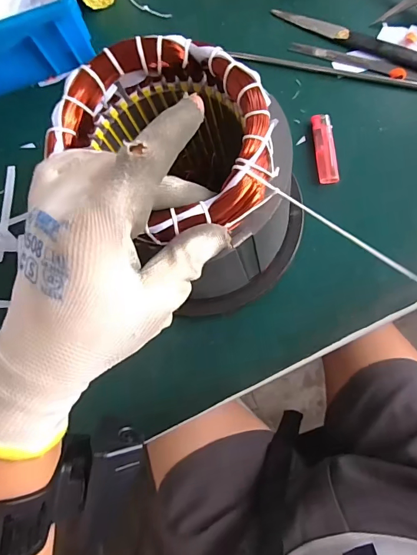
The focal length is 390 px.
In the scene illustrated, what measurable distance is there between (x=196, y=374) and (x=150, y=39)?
262mm

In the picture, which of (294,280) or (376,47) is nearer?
(294,280)

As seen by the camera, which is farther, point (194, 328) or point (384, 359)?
point (384, 359)

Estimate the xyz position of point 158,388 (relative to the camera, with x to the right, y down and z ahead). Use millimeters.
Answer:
(-41, 93, 353)

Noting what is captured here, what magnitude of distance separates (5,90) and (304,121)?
0.355 m

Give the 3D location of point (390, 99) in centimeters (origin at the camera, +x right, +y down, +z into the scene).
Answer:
(20.1, -19.6, 39.2)

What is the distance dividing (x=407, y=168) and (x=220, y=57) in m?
0.245

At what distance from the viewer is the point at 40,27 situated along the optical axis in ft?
1.358

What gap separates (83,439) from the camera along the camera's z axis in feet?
0.862

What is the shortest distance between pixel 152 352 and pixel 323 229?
0.192 metres

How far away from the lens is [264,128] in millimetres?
213

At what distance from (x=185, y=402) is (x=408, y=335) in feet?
2.975

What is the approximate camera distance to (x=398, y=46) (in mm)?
396

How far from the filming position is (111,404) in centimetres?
34.4

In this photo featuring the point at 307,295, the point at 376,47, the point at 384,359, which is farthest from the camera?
the point at 384,359

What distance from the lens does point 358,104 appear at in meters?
0.397

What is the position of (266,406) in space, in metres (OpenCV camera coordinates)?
(0.160, 0.336, 1.058)

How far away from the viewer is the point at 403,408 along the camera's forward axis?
18.70 inches

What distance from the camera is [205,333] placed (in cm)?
36.2

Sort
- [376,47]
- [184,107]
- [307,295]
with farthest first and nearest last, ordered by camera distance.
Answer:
1. [376,47]
2. [307,295]
3. [184,107]

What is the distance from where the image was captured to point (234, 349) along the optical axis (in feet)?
1.166

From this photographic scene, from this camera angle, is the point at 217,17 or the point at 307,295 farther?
the point at 217,17

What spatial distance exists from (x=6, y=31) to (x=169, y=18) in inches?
7.37
